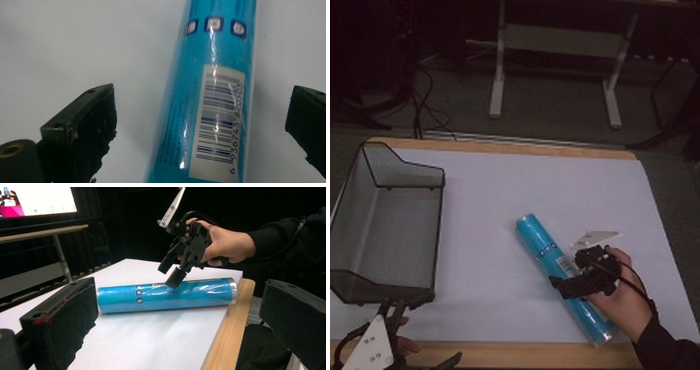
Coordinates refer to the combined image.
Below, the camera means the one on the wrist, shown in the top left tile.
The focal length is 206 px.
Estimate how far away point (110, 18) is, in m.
0.200
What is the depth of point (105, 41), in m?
0.192
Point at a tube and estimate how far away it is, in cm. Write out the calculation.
Location: (216, 43)
Edges: (172, 80), (251, 94)
Size in pixels = sqrt((251 - 172)^2 + (94 - 80)^2) = 80 px
Real size: about 4.8 cm
Distance from the camera = focal length * real size / size in pixels = 206 * 4.8 / 80 = 12.4 cm
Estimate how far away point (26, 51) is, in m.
0.190
